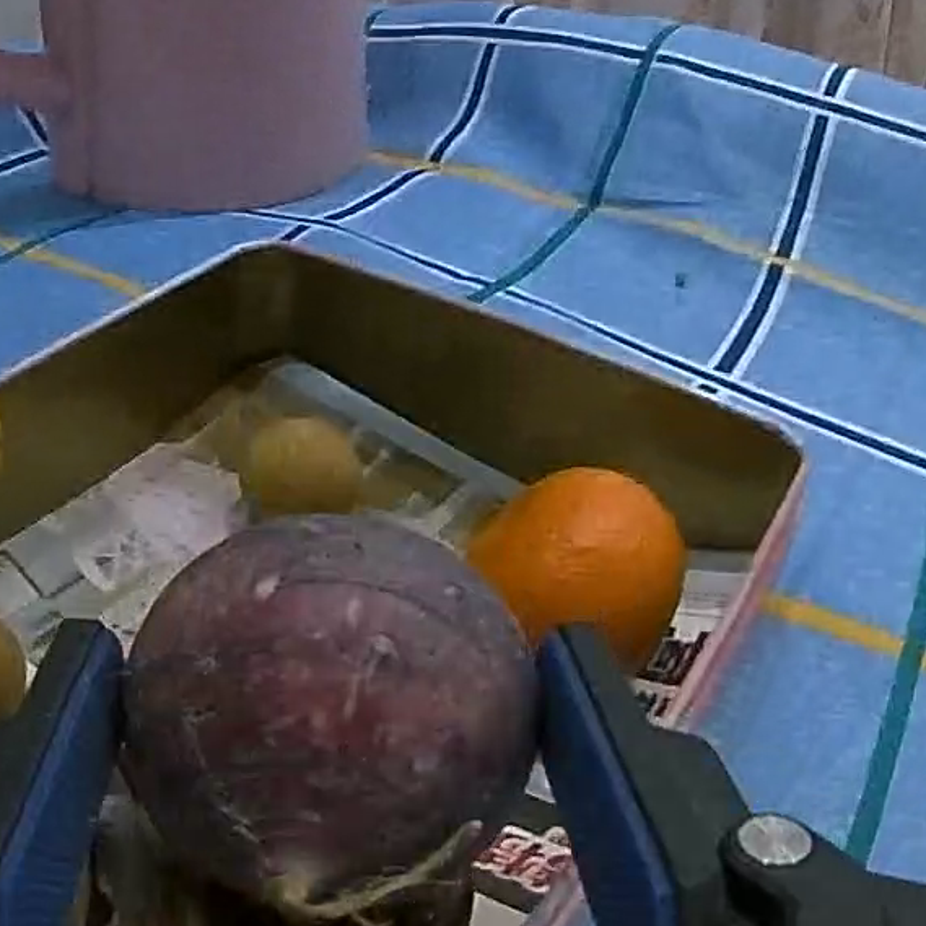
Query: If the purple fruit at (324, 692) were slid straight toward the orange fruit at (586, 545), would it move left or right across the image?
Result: right
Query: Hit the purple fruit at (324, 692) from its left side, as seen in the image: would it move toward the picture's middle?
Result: yes
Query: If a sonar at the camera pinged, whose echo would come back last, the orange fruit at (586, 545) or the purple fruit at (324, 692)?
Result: the orange fruit
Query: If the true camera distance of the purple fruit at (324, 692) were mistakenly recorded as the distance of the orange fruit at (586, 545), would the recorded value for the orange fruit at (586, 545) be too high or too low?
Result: too low
